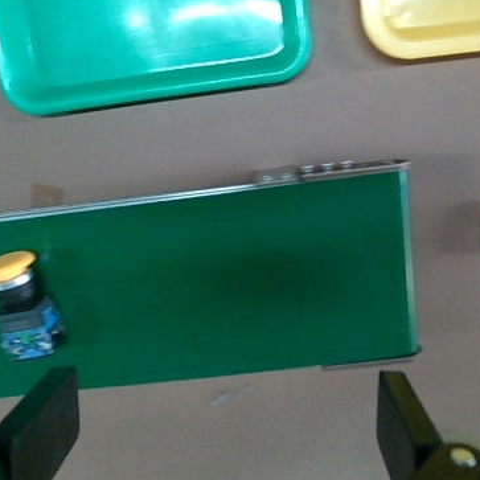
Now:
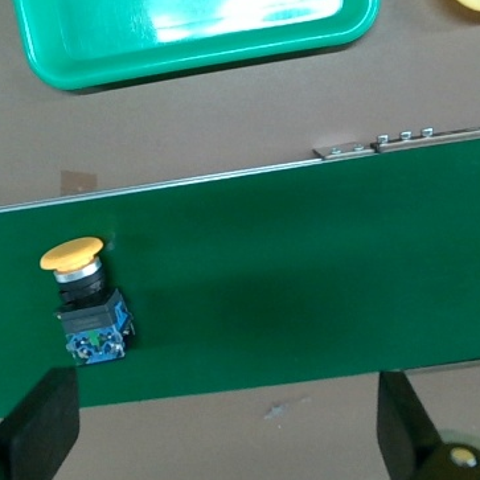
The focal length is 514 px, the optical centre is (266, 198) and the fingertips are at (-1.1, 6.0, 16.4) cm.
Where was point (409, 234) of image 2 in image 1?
[327, 251]
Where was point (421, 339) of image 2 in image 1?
[334, 340]
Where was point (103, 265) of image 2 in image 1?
[36, 275]
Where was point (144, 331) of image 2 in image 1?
[73, 331]
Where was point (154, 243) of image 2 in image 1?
[84, 257]
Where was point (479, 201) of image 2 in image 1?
[389, 224]
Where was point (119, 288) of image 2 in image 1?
[50, 295]
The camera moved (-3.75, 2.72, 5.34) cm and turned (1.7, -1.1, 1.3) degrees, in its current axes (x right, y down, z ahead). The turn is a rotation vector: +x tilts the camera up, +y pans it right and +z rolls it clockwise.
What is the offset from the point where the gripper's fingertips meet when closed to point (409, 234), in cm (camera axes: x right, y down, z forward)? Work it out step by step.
In image 1: (327, 251)
Lens distortion: small
Corrected for the turn = (327, 251) rotated by (-1.7, 1.1, -1.3) degrees = (339, 265)
Shift in x = 339 - 409 = -70 px
Pixels from centre = 339 - 266 = 73 px
Depth = (focal length × move right - pixels from centre × move ahead) / shift = (514 × (-3.75) - 73 × 5.34) / (-70) = (-1927.5 - 389.82) / (-70) = -2317.32 / (-70) = 33.1 cm
Right of the camera = (x - centre x) × depth / focal length = (409 - 266) × 33.1 / 514 = 9.2 cm
Down from the camera = (y - centre y) × depth / focal length = (234 - 198) × 33.1 / 514 = 2.3 cm
From the fingertips = (right, down, depth) - fingertips = (9.2, 2.3, 33.1) - (-1.1, 6.0, 16.4) = (10.3, -3.7, 16.7) cm
Would closing now pinch that exact spot? no
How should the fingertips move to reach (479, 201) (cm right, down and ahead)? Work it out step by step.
In image 1: (389, 224)
Lens distortion: small
Corrected for the turn = (389, 224) rotated by (-1.7, 1.1, -1.3) degrees = (400, 237)
Shift in x = 400 - 479 = -79 px
Pixels from centre = 400 - 266 = 134 px
Depth = (focal length × move right - pixels from centre × move ahead) / shift = (514 × (-3.75) - 134 × 5.34) / (-79) = (-1927.5 - 715.56) / (-79) = -2643.06 / (-79) = 33.5 cm
Right of the camera = (x - centre x) × depth / focal length = (479 - 266) × 33.5 / 514 = 13.9 cm
Down from the camera = (y - centre y) × depth / focal length = (201 - 198) × 33.5 / 514 = 0.2 cm
From the fingertips = (right, down, depth) - fingertips = (13.9, 0.2, 33.5) - (-1.1, 6.0, 16.4) = (15.0, -5.8, 17.1) cm
Would closing now pinch that exact spot? no
